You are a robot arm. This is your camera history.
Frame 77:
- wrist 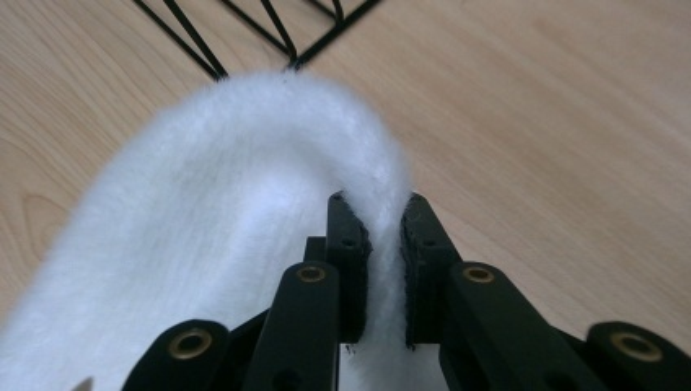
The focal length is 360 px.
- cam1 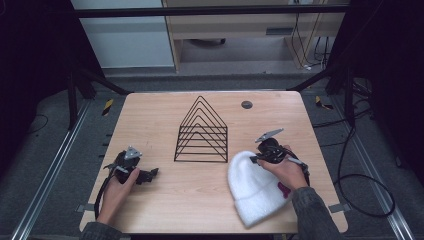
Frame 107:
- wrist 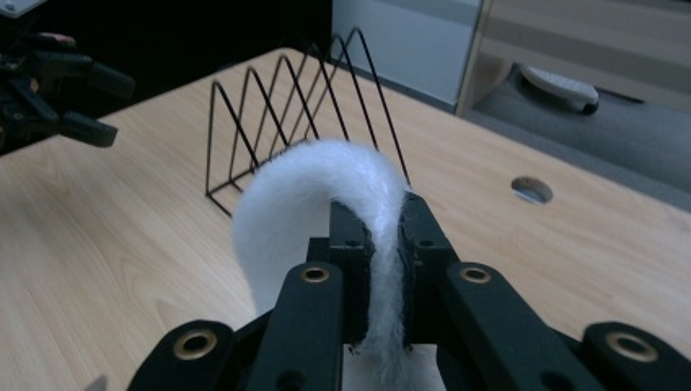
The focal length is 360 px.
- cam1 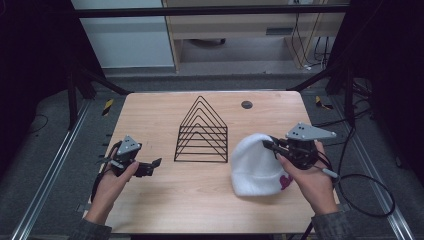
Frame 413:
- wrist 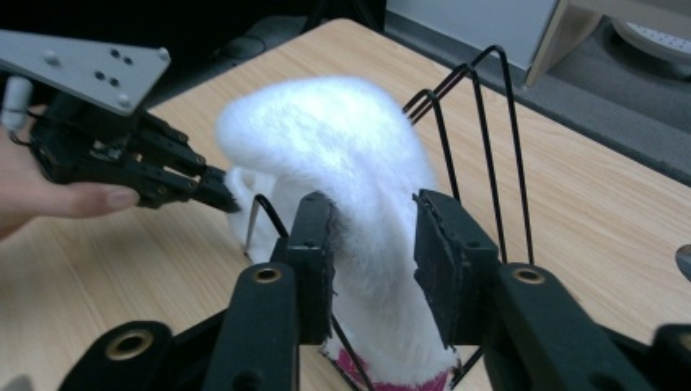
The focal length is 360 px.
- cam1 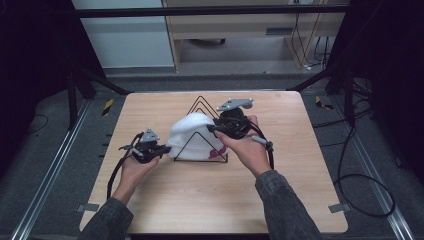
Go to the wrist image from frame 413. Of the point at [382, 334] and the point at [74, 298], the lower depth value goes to the point at [382, 334].
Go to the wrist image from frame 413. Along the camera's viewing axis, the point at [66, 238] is 336 millimetres out.
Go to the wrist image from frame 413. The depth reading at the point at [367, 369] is 192 millimetres.
